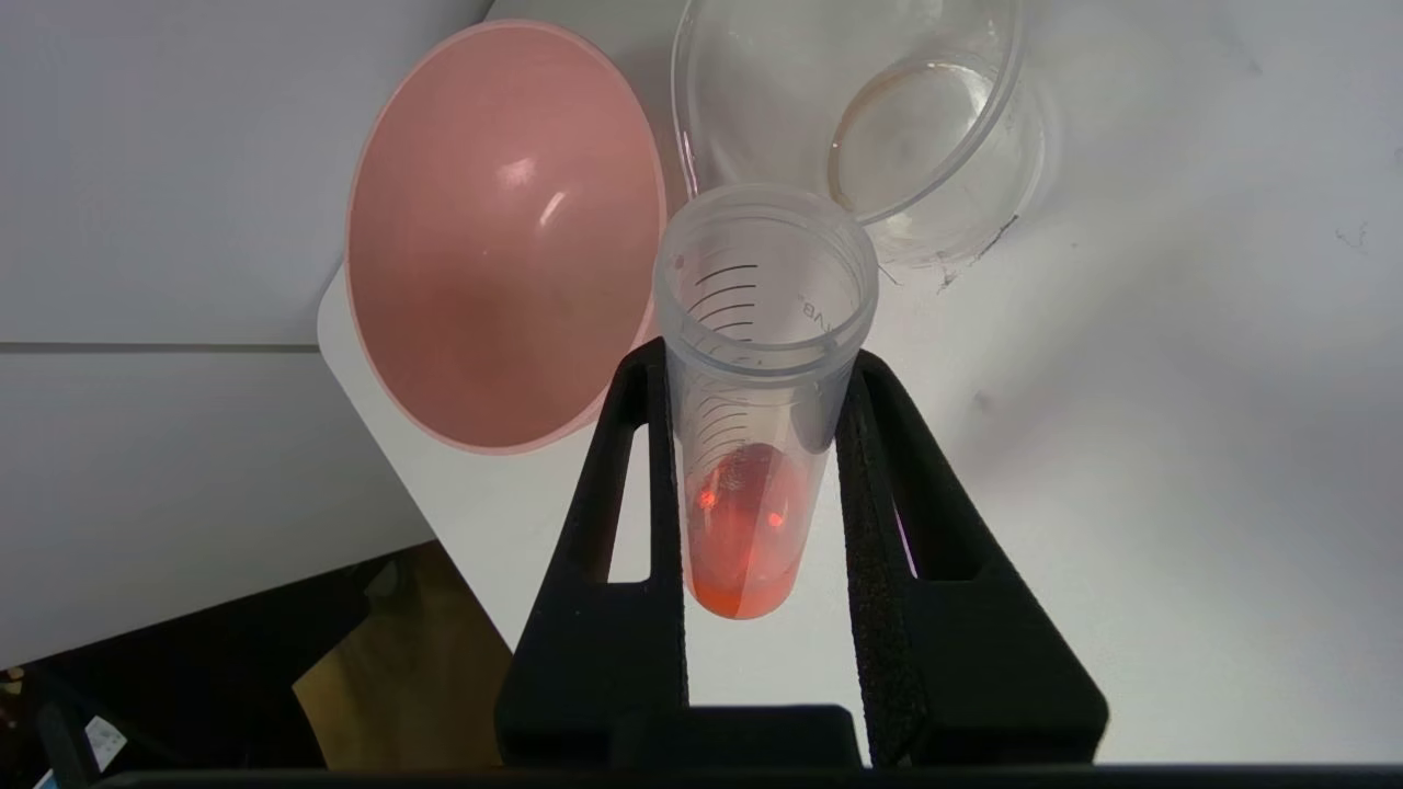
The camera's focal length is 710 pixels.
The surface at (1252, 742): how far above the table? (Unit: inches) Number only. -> 0.0
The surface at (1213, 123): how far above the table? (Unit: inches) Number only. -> 0.0
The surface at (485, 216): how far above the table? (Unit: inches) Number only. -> 1.2
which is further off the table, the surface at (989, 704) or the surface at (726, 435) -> surface at (989, 704)
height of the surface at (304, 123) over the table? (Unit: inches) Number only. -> 2.2
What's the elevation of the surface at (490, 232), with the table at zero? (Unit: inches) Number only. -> 1.1
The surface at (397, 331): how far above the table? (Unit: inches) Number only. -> 2.5
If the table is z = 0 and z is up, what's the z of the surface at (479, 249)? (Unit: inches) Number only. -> 1.1
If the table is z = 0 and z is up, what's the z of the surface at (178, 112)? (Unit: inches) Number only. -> 4.1
